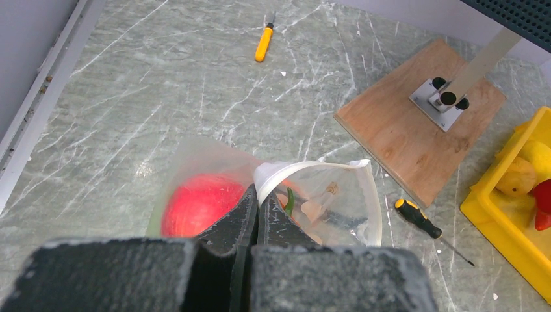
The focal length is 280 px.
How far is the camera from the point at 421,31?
720 millimetres

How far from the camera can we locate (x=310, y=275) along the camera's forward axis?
0.032 metres

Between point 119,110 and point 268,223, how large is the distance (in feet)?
1.277

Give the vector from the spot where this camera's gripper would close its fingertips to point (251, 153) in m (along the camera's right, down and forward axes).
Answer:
(-0.029, -0.024, 0.278)

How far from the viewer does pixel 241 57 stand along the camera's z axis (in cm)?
50.8

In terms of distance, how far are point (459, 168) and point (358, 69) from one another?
0.907ft

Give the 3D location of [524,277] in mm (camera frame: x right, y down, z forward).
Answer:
(412, 197, 457)

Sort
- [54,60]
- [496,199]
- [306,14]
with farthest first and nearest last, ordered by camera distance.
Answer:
[306,14]
[496,199]
[54,60]

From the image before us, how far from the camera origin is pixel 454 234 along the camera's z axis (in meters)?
0.464

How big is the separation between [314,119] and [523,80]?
678 millimetres

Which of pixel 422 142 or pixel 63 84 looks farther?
pixel 422 142

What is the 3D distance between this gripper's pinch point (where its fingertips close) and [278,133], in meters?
0.313

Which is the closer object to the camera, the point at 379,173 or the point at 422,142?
the point at 379,173

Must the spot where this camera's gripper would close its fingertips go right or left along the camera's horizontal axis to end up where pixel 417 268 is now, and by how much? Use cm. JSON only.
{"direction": "right", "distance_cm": 2.3}

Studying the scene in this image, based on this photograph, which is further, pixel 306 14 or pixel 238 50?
pixel 306 14

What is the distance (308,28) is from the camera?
59.7 cm

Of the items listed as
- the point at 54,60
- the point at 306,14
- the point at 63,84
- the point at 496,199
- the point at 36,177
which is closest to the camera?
the point at 36,177

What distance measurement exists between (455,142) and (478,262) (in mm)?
225

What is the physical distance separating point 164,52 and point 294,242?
0.477 m

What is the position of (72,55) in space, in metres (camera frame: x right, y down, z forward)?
(-0.310, -0.156, 0.424)

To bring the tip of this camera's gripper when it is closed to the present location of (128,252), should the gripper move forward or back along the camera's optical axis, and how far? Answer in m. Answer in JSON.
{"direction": "back", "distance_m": 0.116}

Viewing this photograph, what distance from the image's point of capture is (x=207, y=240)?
0.252ft

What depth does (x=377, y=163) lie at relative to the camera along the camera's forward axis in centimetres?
48.5

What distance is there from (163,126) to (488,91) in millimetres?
726

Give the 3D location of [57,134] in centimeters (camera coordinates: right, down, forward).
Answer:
(-28.4, -3.0, 36.2)

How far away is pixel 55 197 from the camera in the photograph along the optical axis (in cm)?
32.9

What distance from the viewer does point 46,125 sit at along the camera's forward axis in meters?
0.364
